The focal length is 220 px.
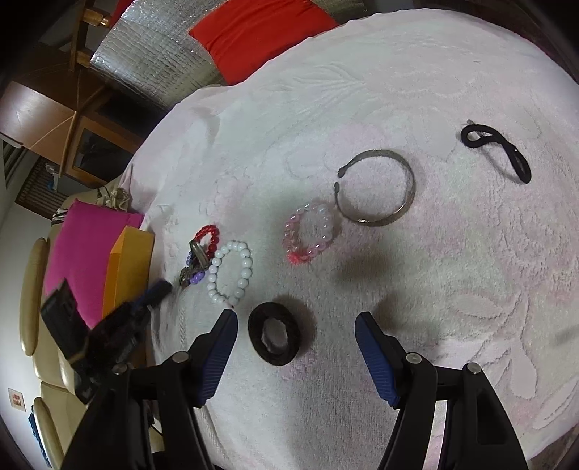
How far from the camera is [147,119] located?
730 mm

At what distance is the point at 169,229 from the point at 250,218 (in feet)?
0.68

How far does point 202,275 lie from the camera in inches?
9.63

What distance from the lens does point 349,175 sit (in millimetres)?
163

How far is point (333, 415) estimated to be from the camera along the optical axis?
0.399 ft

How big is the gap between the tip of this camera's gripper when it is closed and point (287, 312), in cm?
2.7

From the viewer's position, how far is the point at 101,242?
461mm

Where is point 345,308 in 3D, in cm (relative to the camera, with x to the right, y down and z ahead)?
(3.4, 3.5, 13.9)

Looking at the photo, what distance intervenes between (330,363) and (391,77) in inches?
10.96

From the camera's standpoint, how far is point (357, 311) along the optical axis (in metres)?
0.13

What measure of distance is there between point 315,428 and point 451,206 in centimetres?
18.0

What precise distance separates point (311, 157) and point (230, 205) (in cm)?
10.8

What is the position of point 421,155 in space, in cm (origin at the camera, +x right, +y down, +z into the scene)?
(9.6, -7.4, 13.4)

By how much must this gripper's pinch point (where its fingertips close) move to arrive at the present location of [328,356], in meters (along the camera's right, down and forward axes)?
(0.022, 0.032, 0.007)

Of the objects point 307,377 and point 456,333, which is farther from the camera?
point 307,377

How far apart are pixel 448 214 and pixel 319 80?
25.0 cm

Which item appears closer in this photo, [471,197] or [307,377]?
[471,197]

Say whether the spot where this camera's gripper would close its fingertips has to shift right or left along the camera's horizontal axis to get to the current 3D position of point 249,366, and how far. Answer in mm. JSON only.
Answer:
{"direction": "left", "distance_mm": 38}

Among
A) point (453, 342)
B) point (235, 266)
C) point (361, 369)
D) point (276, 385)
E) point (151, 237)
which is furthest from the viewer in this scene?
point (151, 237)

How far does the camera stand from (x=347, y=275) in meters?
0.14

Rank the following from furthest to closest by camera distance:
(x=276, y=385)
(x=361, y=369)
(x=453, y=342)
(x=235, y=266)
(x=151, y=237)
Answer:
(x=151, y=237) → (x=235, y=266) → (x=276, y=385) → (x=361, y=369) → (x=453, y=342)

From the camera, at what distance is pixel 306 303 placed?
0.513ft

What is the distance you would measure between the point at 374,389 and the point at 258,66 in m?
0.75

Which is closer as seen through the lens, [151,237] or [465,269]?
[465,269]

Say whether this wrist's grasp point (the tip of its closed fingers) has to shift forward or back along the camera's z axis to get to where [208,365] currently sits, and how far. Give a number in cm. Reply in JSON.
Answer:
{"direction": "back", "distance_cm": 5.5}

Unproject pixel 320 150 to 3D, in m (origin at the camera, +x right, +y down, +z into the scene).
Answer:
(0.025, -0.095, 0.185)

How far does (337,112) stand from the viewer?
0.19m
